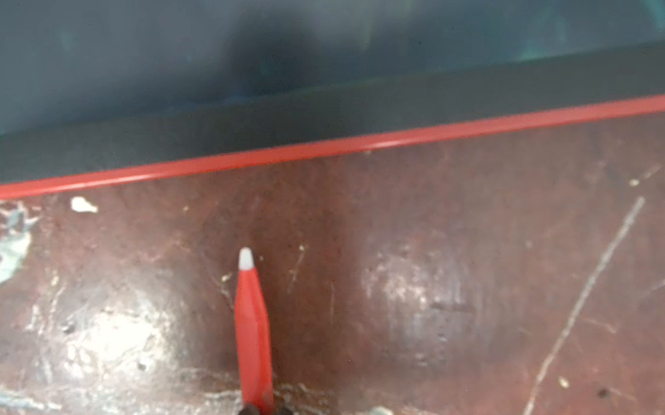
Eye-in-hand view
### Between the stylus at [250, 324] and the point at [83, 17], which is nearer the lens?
The point at [83, 17]

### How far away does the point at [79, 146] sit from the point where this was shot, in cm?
7.3cm

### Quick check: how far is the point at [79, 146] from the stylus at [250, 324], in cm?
5.1cm

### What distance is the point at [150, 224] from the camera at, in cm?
8.3cm

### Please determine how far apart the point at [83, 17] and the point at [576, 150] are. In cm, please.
10.0cm

